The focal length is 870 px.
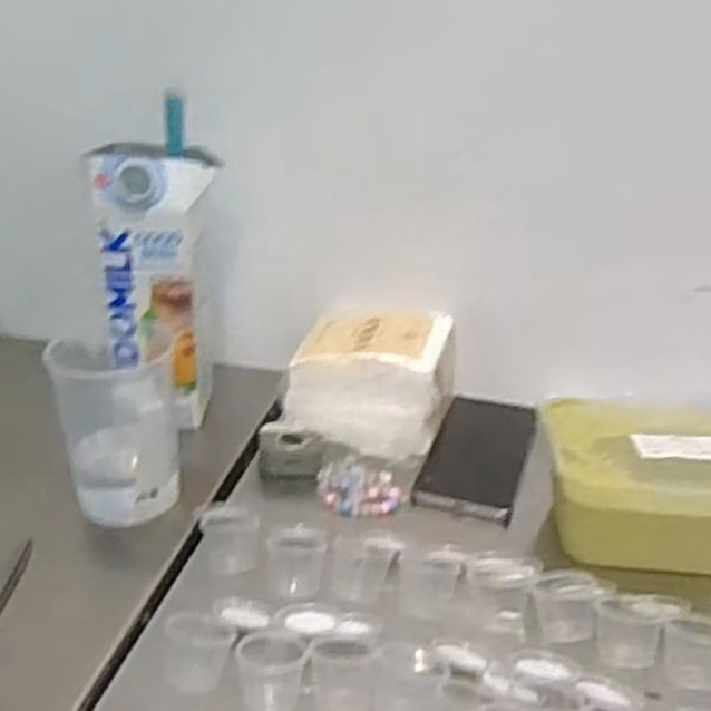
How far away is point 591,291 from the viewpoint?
78.9cm

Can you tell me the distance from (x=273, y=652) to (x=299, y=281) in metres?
0.452

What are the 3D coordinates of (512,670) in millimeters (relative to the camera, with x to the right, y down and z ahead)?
(88, 180, 498)

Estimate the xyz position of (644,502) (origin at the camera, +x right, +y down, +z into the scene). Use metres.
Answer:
(0.182, 0.094, 0.568)

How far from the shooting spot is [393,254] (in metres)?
0.849

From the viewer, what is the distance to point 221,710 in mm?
483

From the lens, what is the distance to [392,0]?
2.549 feet

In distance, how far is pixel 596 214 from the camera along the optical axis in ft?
2.561

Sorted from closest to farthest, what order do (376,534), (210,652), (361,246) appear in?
1. (210,652)
2. (376,534)
3. (361,246)

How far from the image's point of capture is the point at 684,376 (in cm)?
76.2

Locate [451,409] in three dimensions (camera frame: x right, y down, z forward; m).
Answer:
(0.081, 0.048, 0.764)

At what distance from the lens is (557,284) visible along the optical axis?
0.797 meters

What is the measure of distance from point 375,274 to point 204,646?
450 millimetres

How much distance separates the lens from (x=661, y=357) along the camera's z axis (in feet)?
2.526

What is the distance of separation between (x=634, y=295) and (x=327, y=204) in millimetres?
292

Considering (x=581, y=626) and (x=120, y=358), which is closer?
(x=581, y=626)

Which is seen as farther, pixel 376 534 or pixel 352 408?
pixel 352 408

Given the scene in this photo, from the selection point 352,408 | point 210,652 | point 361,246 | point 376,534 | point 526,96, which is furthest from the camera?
point 361,246

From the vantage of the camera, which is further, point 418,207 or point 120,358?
point 418,207

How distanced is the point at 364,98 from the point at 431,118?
0.065 meters

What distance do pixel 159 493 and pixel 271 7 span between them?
17.55 inches

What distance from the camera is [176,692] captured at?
1.568 feet

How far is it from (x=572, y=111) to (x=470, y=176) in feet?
0.324
